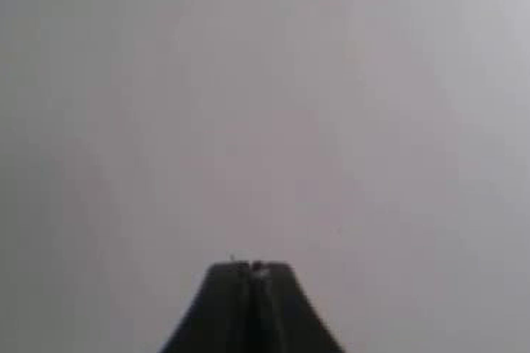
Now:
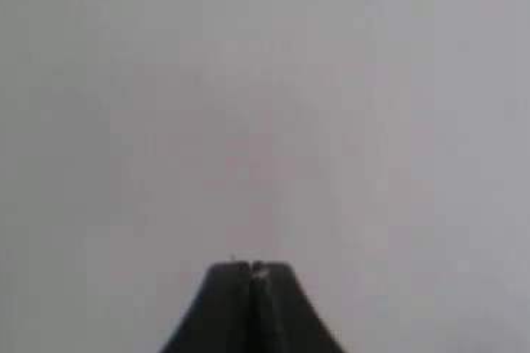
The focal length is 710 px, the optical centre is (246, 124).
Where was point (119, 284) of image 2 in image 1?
out of view
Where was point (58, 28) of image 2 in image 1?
out of view
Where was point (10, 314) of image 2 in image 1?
out of view
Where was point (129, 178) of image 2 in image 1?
out of view
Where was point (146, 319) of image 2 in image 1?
out of view
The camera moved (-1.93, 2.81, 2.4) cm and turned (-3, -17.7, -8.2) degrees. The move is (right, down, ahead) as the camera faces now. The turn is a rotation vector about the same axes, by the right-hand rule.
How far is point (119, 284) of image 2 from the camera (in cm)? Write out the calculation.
Same point in image 1: out of view, so can't triangulate
Depth by eye ≈ 32.2 cm
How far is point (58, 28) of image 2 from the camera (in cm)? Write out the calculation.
Same point in image 1: out of view, so can't triangulate
Depth by eye ≈ 32.3 cm
